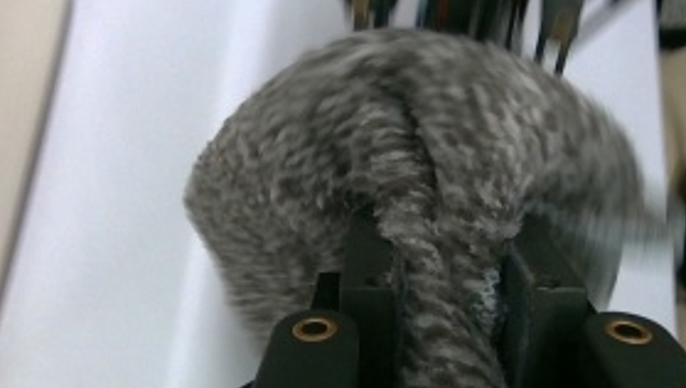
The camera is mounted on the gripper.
<question>camera to point (463, 362) distance pls
A: 2.1 cm
B: 3.9 cm
C: 13.2 cm
D: 7.2 cm</question>
<answer>D: 7.2 cm</answer>
<question>Which has the lower depth value, point (635, 33) or point (670, 128)?
A: point (670, 128)
B: point (635, 33)</question>
<answer>B: point (635, 33)</answer>
<question>Now find how far point (33, 18) is from point (426, 251).
A: 26.9 cm
B: 18.8 cm
C: 13.1 cm</question>
<answer>A: 26.9 cm</answer>
<question>If you stretched a string from point (165, 313) straight to point (463, 362), how long would it be?
A: 40.8 cm
B: 10.6 cm
C: 20.8 cm</question>
<answer>C: 20.8 cm</answer>
<question>Which is further off, point (674, 197) or point (165, 313)?
A: point (165, 313)
B: point (674, 197)</question>
<answer>B: point (674, 197)</answer>
<question>what is distance of point (426, 251) to the camera
A: 12.9 cm
B: 4.9 cm
C: 8.0 cm</question>
<answer>C: 8.0 cm</answer>
<question>Looking at this photo, what's the depth of point (33, 18)?
A: 200.3 cm
B: 53.2 cm
C: 103.2 cm
D: 27.4 cm</question>
<answer>D: 27.4 cm</answer>
